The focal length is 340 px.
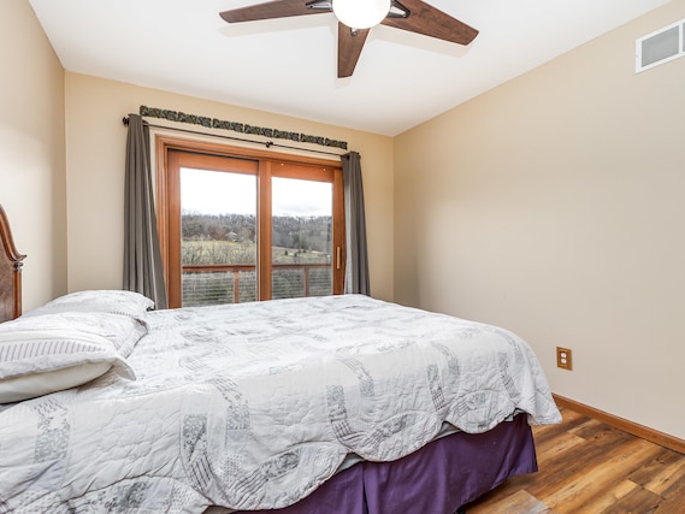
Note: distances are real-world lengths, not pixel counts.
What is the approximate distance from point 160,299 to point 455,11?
3.11m

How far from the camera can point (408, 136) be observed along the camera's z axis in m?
4.14

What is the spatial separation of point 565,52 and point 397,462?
2.97 m

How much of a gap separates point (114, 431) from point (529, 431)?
1.75m

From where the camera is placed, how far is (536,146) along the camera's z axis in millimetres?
2702

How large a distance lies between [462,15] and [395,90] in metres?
1.08

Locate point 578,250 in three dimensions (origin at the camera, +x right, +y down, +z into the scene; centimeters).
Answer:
(173, -4, 242)

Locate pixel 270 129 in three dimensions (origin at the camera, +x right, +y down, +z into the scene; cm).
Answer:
(-75, -134, 361)

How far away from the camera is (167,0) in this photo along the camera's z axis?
6.74 ft

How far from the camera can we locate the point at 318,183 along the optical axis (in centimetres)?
405

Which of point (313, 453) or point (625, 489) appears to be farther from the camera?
point (625, 489)

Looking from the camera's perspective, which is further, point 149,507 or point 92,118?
point 92,118

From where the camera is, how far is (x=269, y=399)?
1.10m

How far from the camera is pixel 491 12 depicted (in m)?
2.06

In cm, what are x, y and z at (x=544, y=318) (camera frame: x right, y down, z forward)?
(162, 49, 265)

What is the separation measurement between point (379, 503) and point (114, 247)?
293 cm

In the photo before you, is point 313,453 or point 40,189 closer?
point 313,453

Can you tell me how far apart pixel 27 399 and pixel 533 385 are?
1872mm

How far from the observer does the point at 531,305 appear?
275 cm

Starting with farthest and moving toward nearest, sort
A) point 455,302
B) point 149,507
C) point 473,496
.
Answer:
point 455,302, point 473,496, point 149,507

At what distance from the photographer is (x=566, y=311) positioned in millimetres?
2504

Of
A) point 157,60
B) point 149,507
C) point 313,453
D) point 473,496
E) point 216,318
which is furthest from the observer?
point 157,60

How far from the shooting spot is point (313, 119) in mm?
3841
